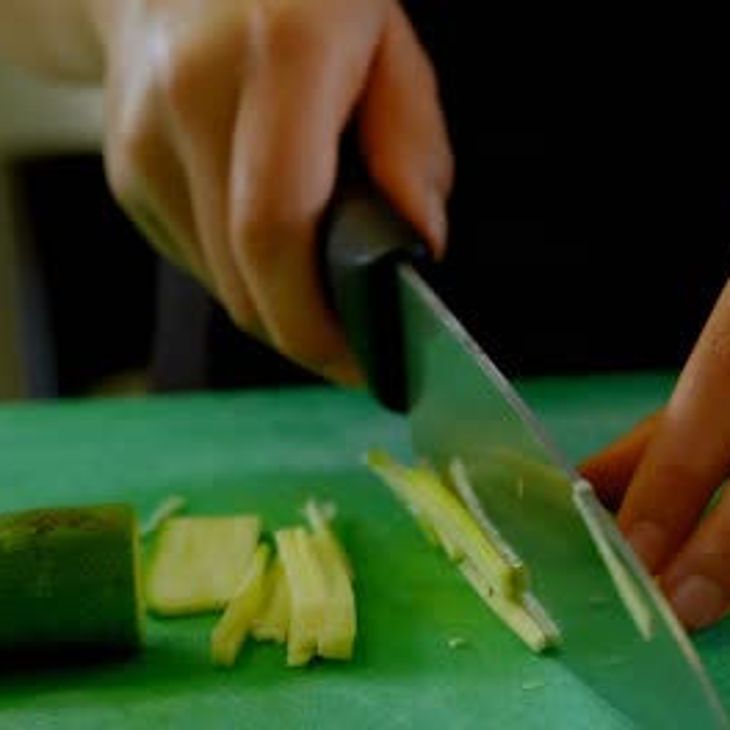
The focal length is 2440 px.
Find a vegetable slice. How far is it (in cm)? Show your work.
Position in the image: (471, 546)
Endpoints: (382, 452), (554, 645)
Size in pixels = √((554 − 382)² + (645 − 452)²) = 259 px
Actual size ≈ 5.4 cm
Depth = focal length × actual size / size in pixels = 2440 × 5.4 / 259 = 50.9 cm
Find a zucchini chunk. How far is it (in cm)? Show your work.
Position in the image: (200, 562)
Endpoints: (147, 606), (258, 515)
Size in pixels = √((258 − 147)² + (606 − 515)²) = 144 px
Actual size ≈ 3.0 cm
Depth = focal length × actual size / size in pixels = 2440 × 3.0 / 144 = 50.8 cm
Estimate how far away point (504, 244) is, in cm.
67.1
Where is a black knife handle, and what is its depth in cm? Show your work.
Position in the image: (369, 280)
Endpoints: (352, 175), (388, 407)
Size in pixels = √((388 − 352)² + (407 − 175)²) = 235 px
Actual size ≈ 5.2 cm
Depth = focal length × actual size / size in pixels = 2440 × 5.2 / 235 = 54.0 cm
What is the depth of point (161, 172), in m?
0.580
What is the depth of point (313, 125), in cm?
54.5
